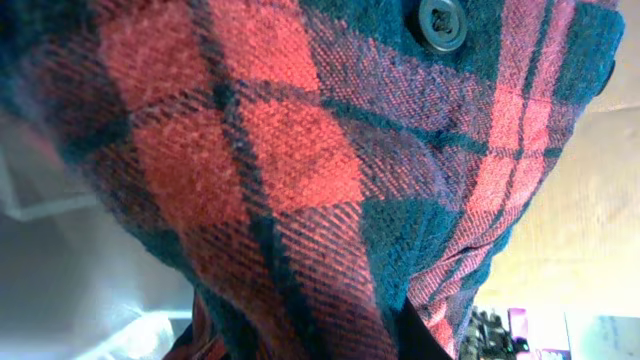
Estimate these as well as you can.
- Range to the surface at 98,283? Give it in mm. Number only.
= 233
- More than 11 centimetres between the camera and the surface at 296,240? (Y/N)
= N
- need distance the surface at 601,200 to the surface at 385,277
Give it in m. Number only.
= 0.688
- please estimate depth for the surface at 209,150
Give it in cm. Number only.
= 5.4
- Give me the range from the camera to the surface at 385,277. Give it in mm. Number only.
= 63
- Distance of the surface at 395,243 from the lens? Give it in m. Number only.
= 0.065
